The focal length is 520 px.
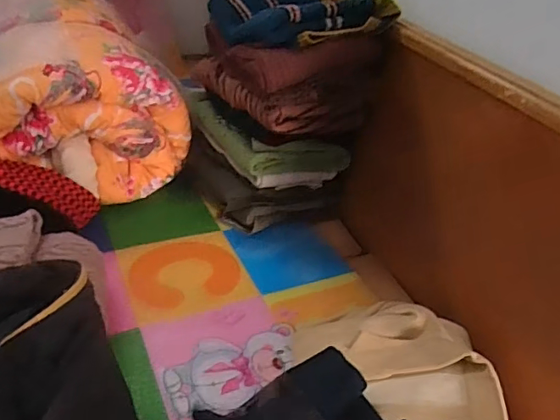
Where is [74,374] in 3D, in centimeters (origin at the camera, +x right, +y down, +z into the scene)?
(-22.3, 17.9, 55.0)

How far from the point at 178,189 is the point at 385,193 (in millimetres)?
422

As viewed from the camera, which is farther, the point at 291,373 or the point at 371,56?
the point at 371,56

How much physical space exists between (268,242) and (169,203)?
227 millimetres

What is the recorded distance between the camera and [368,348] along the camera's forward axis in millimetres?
707

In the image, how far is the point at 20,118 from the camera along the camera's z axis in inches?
35.04

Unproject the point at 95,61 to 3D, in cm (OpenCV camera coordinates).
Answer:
(-33.5, -26.9, 91.9)

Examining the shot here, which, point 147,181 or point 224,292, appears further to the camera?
point 147,181

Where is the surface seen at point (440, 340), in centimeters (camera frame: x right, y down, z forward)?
(21.7, 17.8, 71.2)

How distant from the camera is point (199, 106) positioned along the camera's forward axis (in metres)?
1.059

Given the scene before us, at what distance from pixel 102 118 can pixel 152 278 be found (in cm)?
31.6

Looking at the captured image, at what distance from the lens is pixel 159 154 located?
1.001m

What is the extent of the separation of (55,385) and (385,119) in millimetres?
628

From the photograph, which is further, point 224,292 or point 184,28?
point 184,28

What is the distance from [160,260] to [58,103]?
0.328 metres

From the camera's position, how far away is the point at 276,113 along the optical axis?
2.669 ft

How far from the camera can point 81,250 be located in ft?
2.480

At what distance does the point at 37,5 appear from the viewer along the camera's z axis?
106.6 cm

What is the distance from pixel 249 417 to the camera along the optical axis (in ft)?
1.787

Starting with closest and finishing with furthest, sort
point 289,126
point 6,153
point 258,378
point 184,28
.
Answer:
point 258,378
point 289,126
point 6,153
point 184,28

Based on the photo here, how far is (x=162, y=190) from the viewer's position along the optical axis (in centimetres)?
105.0

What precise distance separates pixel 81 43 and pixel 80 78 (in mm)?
105

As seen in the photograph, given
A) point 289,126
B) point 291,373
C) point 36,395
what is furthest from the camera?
point 289,126
